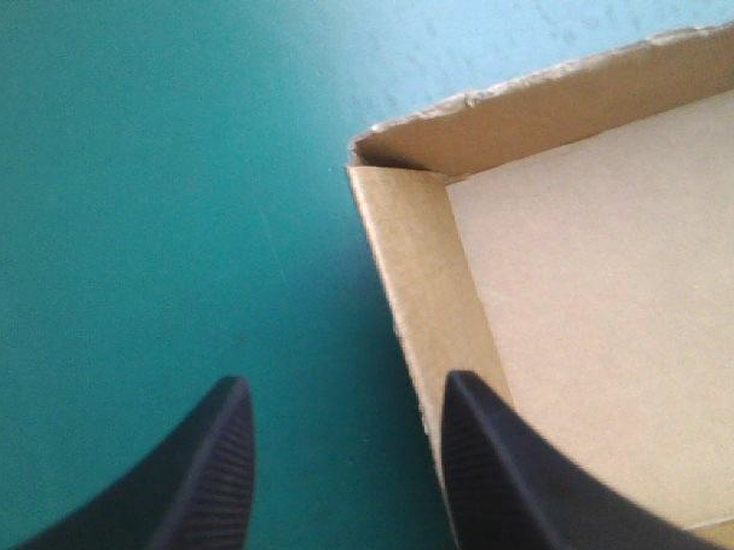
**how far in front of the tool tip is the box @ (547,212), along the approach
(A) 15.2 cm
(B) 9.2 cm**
A

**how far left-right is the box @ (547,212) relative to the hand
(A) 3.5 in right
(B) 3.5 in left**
A

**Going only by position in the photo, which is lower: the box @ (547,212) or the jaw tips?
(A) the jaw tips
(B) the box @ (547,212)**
A

